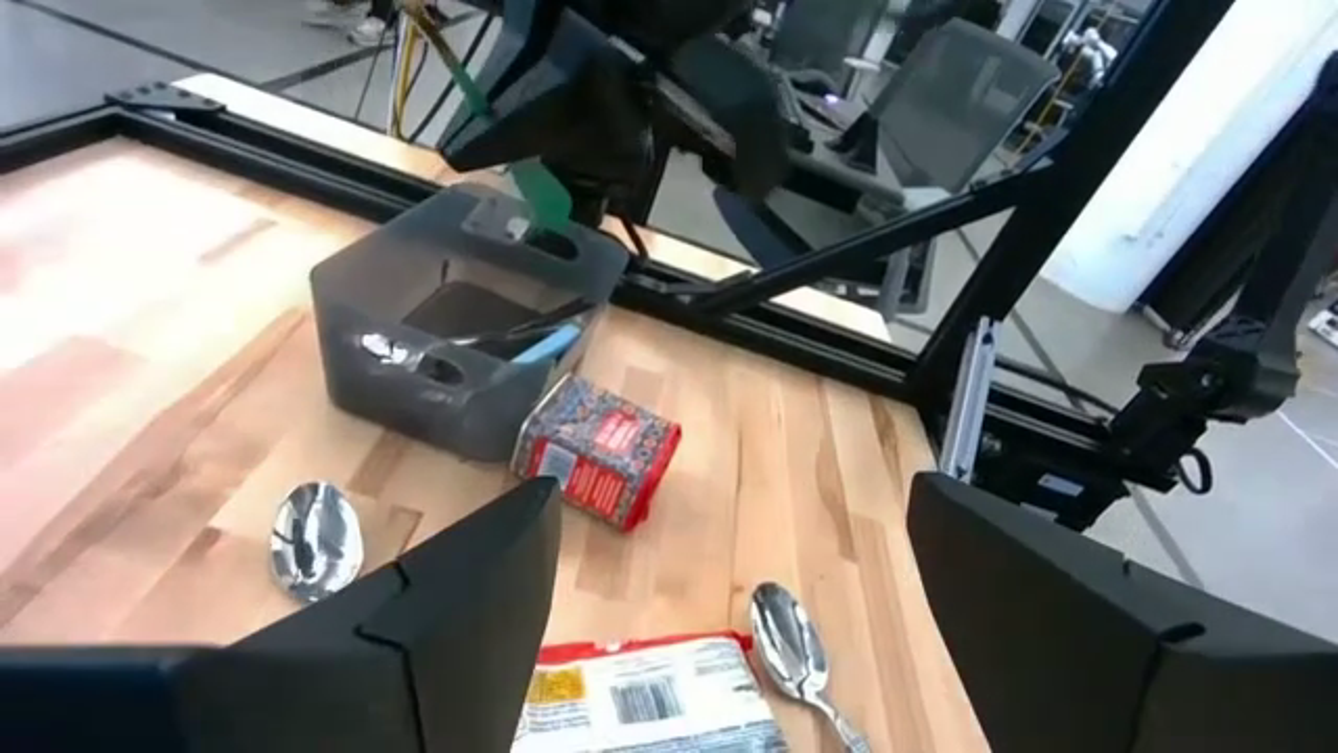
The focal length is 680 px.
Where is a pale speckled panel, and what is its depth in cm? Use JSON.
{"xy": [603, 452], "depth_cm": 38.2}
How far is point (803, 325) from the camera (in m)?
0.66
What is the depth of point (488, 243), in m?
0.53
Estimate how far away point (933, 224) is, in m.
0.55
